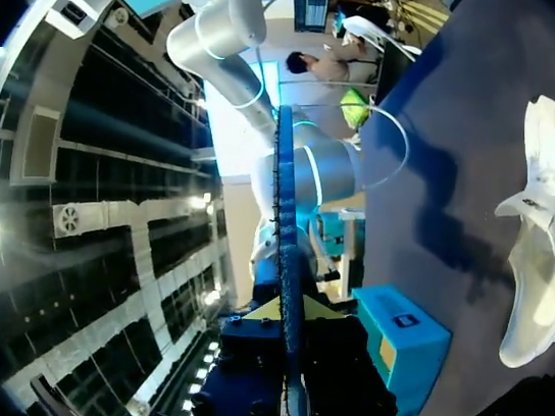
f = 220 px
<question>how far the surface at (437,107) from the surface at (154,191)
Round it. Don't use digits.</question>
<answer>five hundred twenty centimetres</answer>
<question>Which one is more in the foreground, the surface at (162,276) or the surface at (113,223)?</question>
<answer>the surface at (113,223)</answer>
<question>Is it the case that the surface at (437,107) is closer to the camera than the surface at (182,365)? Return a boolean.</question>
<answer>true</answer>
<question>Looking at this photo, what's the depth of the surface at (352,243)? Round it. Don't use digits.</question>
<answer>one hundred seventy-three centimetres</answer>
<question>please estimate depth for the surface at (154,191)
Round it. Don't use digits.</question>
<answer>four hundred forty-three centimetres</answer>
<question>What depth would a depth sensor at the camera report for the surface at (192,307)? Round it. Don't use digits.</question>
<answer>five hundred thirty-three centimetres</answer>
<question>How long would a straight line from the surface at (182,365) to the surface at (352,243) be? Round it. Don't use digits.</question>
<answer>five hundred seventy-seven centimetres</answer>
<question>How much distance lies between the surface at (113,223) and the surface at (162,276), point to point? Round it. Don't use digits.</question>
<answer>one hundred eighty centimetres</answer>
